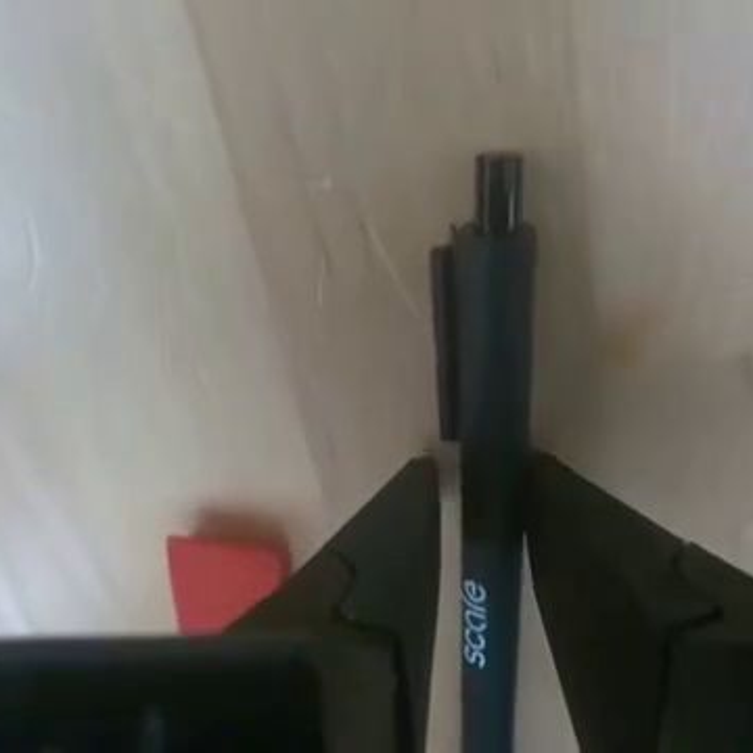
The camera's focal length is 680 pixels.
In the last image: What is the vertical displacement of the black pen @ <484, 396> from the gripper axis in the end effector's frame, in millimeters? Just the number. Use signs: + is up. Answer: +23
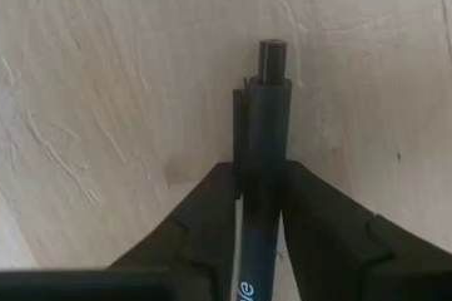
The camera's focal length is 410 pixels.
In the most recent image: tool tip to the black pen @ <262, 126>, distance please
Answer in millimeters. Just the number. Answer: 29
